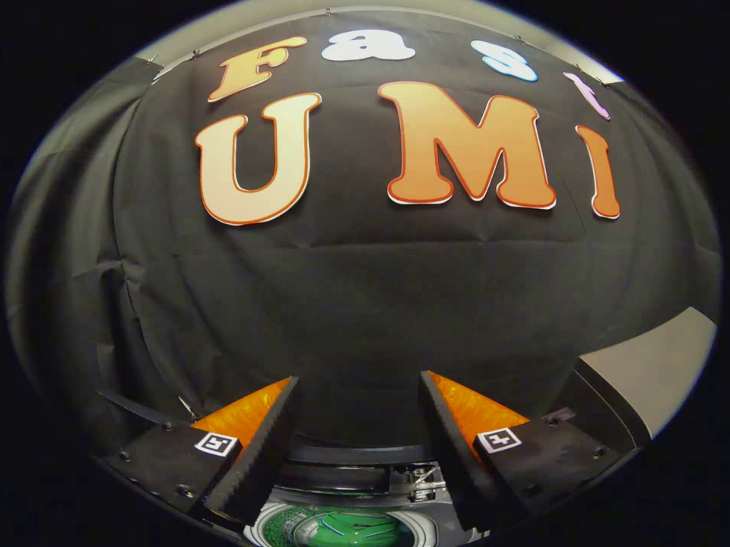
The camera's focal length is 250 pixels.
Query: What's the camera's distance to the point at (282, 163)? Answer in a sentence.
Result: The camera sees the point at (282, 163) at a depth of 44.6 centimetres.
Query: What's the distance from my viewpoint to the point at (525, 406)? Answer in a sentence.
Result: In camera coordinates, the point at (525, 406) has a depth of 51.9 centimetres.
Query: depth of the point at (525, 365)
Answer in a sentence.
Result: The z-distance from the camera to the point at (525, 365) is 49.1 centimetres.
Query: how much deeper in the frame is the point at (207, 374) than the point at (391, 182)
Answer in a sentence.
Result: Taking the point at (391, 182) as the reference, the point at (207, 374) is farther away by 16.6 centimetres.
Query: What's the depth of the point at (326, 417) in this frame? Answer in a sentence.
Result: The z-distance from the camera to the point at (326, 417) is 58.0 centimetres.
Query: Estimate how far from the lens the point at (338, 178) is. Answer in a sentence.
Result: Along the camera's viewing axis, the point at (338, 178) is 44.6 centimetres out.
